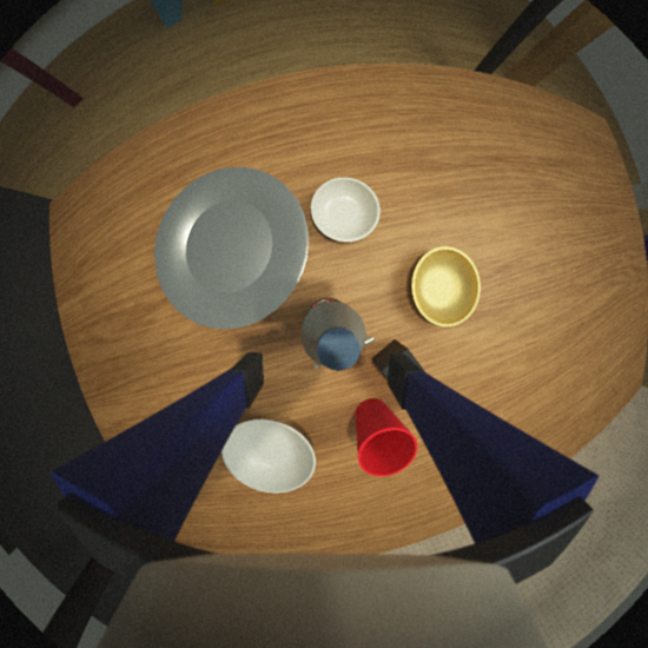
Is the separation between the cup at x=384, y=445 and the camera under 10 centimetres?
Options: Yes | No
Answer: No
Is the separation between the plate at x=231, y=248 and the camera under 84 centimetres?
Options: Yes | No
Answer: Yes
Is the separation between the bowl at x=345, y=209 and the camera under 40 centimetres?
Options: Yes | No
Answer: Yes
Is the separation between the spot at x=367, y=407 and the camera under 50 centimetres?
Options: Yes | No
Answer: Yes
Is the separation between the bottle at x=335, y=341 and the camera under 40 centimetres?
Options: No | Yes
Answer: Yes
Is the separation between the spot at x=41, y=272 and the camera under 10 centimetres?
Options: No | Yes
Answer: No
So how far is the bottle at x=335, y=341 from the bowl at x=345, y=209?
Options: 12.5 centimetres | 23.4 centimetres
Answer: 23.4 centimetres
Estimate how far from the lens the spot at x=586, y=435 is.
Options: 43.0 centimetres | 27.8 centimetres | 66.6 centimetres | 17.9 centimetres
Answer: 43.0 centimetres
